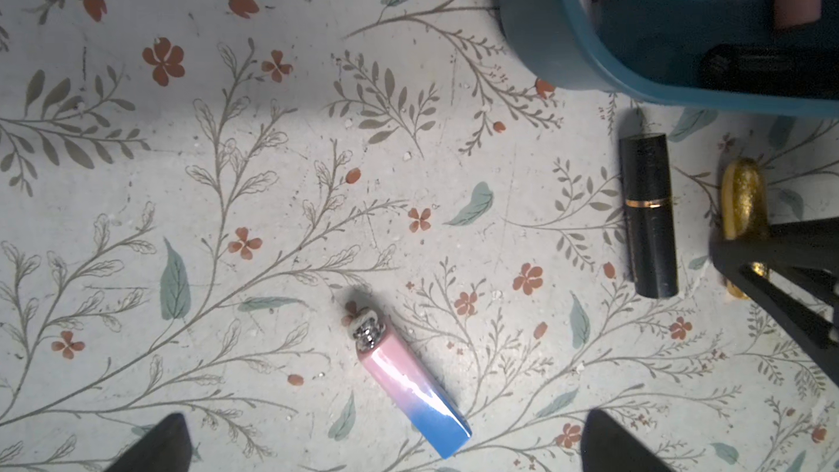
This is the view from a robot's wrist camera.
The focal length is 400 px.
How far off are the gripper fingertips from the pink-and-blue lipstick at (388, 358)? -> 87 mm
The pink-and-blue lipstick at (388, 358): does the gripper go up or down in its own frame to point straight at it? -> down
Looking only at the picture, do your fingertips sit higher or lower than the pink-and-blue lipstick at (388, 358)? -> lower
